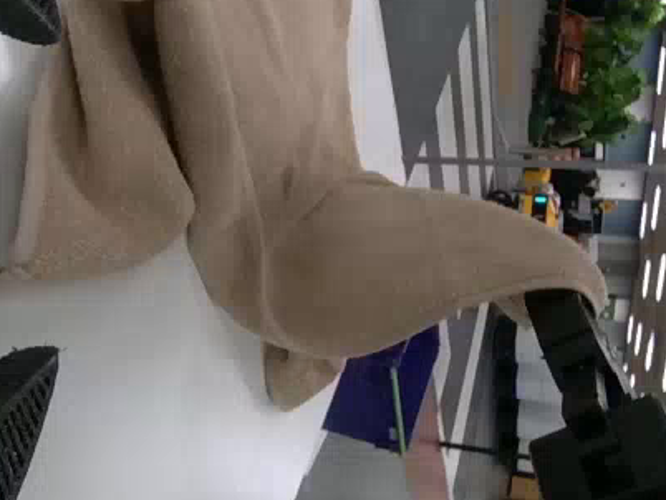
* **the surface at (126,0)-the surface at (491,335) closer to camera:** the surface at (126,0)
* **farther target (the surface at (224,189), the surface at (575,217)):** the surface at (575,217)
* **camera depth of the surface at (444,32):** 475.0 centimetres
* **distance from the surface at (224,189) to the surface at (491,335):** 797.9 centimetres
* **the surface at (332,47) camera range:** 48.8 centimetres
